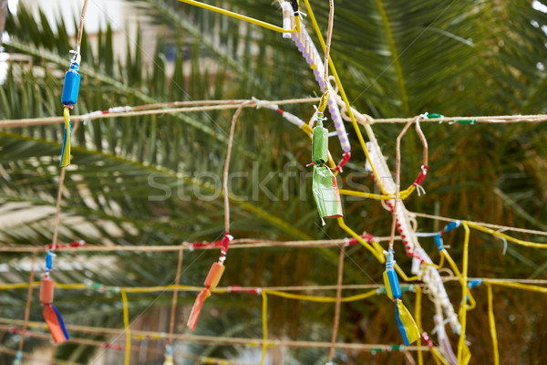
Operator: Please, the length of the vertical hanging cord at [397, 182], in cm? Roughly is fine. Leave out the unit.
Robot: 17
